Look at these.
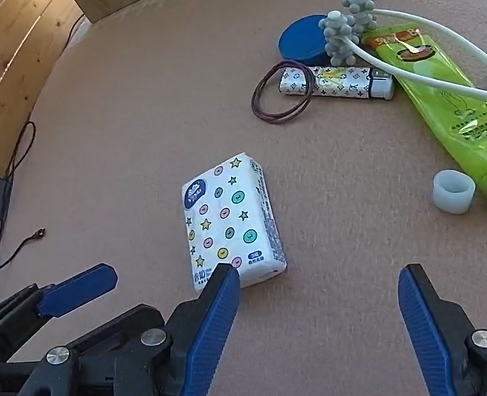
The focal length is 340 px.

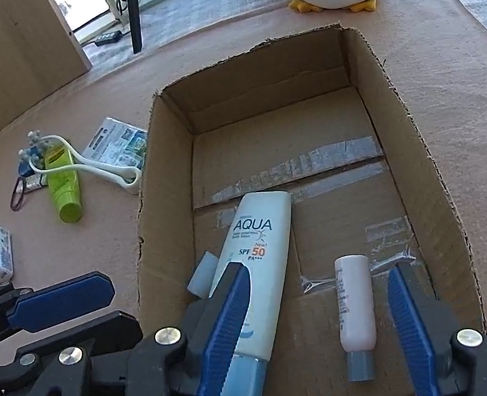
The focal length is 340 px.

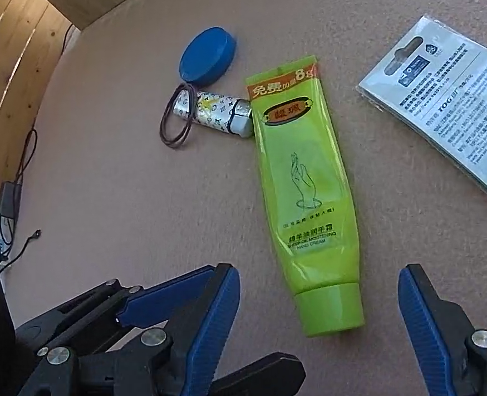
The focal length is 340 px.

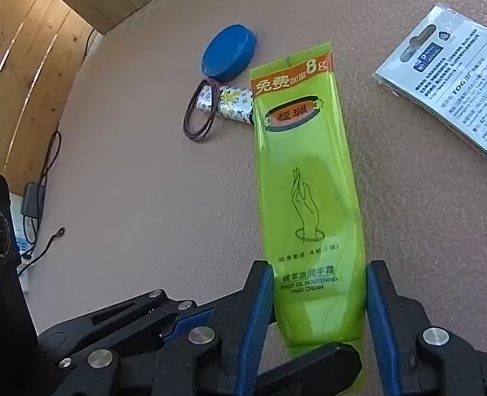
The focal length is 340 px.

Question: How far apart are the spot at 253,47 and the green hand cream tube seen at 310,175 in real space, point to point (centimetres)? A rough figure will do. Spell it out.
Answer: Sixteen centimetres.

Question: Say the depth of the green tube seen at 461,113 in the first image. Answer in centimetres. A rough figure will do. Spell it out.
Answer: Sixteen centimetres.

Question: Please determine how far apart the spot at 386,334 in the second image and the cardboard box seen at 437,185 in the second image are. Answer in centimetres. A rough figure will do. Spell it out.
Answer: Nine centimetres.

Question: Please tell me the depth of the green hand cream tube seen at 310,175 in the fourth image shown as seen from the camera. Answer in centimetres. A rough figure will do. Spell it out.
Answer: Thirteen centimetres.

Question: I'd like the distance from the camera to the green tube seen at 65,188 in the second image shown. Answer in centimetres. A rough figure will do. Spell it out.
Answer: Thirty-four centimetres.

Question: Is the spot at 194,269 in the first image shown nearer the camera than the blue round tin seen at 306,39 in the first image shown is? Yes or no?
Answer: Yes.

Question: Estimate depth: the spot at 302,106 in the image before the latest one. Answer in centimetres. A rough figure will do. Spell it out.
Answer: Eighteen centimetres.

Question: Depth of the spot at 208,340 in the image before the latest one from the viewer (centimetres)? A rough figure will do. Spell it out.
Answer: Nine centimetres.

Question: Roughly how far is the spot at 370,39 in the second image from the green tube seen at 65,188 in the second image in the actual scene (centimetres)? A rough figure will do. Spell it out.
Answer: Thirty-six centimetres.

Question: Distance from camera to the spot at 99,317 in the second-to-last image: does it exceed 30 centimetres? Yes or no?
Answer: No.

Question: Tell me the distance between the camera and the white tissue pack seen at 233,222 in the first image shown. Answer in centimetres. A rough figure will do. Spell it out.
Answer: Twenty centimetres.

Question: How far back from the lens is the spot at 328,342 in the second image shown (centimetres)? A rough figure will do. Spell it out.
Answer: Nineteen centimetres.

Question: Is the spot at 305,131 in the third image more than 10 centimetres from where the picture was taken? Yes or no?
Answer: Yes.

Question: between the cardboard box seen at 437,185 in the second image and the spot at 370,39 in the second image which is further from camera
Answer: The spot at 370,39 in the second image.

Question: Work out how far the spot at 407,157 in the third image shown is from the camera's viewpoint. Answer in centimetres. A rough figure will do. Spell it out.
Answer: Fifteen centimetres.

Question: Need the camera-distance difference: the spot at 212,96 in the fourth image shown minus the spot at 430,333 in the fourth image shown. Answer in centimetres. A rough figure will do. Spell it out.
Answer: Seventeen centimetres.

